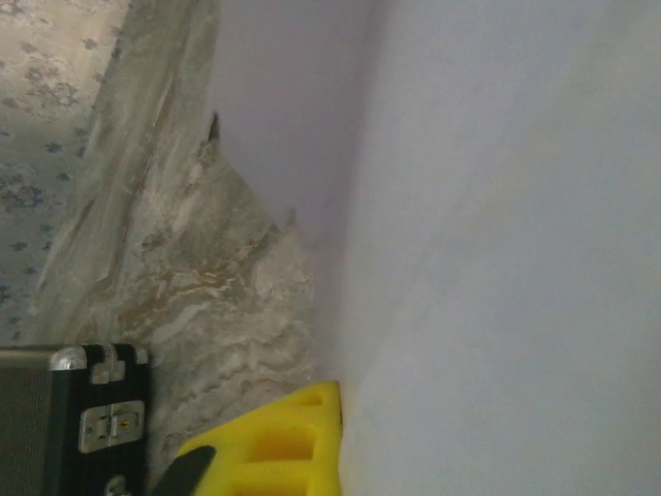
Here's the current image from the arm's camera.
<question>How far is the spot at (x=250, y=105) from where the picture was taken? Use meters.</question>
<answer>0.290 metres.</answer>
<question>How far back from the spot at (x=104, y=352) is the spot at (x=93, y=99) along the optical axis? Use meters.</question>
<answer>0.168 metres.</answer>
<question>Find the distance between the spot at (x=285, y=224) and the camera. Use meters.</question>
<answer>0.256 metres.</answer>
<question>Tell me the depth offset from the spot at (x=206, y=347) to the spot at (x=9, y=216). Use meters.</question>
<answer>0.148 metres.</answer>
